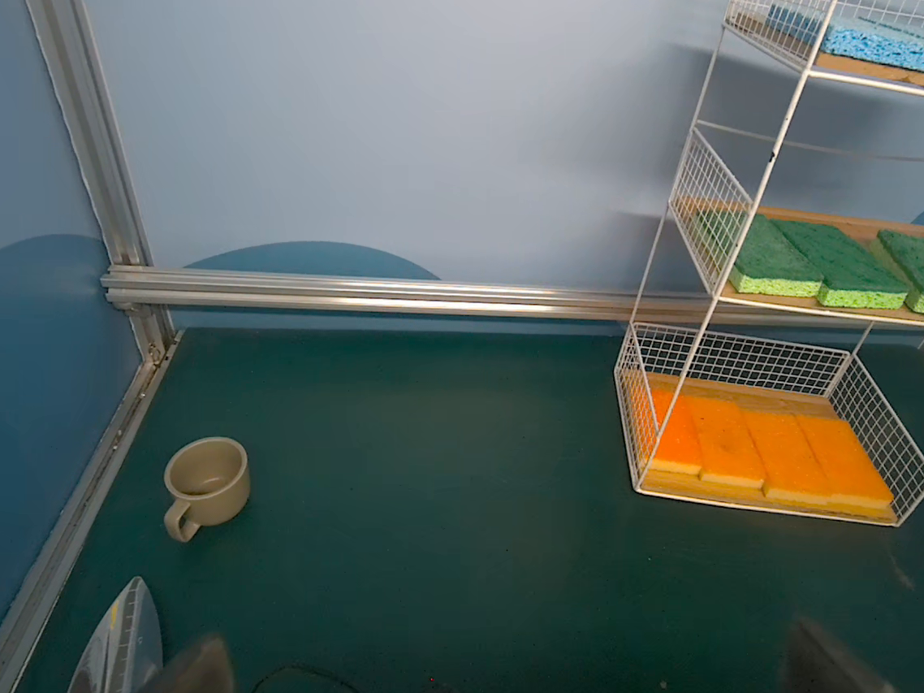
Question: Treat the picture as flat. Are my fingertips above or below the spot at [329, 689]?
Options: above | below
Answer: above

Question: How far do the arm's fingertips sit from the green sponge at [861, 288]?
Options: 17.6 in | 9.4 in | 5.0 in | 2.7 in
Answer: 17.6 in

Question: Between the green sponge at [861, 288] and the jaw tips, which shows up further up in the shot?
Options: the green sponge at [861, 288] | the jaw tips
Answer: the green sponge at [861, 288]

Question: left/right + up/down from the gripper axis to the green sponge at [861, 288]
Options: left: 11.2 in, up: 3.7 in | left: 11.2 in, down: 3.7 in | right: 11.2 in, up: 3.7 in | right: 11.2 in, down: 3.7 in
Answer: right: 11.2 in, down: 3.7 in

